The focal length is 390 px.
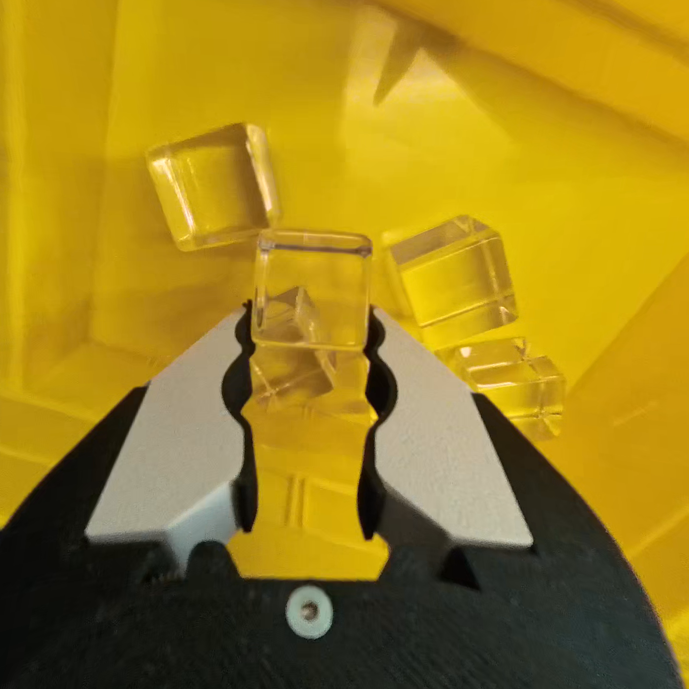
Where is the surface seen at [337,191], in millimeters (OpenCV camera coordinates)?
(-4, -67, 171)

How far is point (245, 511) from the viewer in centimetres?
7.3

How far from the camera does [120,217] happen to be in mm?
172

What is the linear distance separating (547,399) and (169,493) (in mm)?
172

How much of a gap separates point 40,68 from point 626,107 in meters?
0.207

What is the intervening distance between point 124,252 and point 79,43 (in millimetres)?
81

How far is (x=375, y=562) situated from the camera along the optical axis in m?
0.166

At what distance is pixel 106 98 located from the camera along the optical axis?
5.86 inches

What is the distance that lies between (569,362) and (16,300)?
0.853 ft

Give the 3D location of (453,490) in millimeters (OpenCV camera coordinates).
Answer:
(19, 26, 71)

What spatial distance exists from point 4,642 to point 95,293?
17.7cm

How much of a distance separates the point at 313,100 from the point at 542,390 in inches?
6.25

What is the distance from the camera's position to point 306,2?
14.0 cm

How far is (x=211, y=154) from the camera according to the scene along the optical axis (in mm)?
150

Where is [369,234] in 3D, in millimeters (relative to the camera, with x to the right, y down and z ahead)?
(11, -51, 181)

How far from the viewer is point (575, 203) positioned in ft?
0.583

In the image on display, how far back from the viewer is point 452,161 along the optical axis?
0.168 m

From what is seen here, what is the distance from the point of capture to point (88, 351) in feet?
0.641
